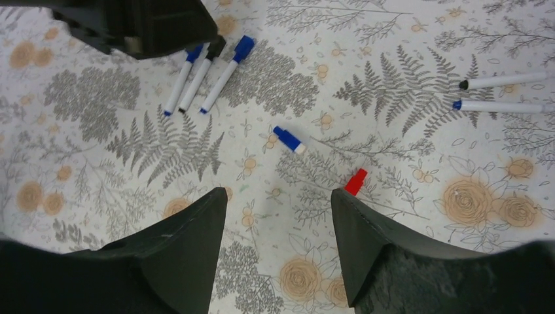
<question>Distance between end-effector fingertips and the red cap at 355,183? (in inches)</question>
<answer>5.6 inches</answer>
<question>To grab the small blue pen cap at 245,45, do I steer left or right?</question>
<answer>left</answer>
<question>Relative to where the hand is now, is the white-barrelled pen at 461,104 left or right?</question>
<answer>right</answer>
<question>Is the gripper going to be short of the small blue pen cap at 245,45 even after moving 20 inches in the direction it points?</question>
<answer>no</answer>
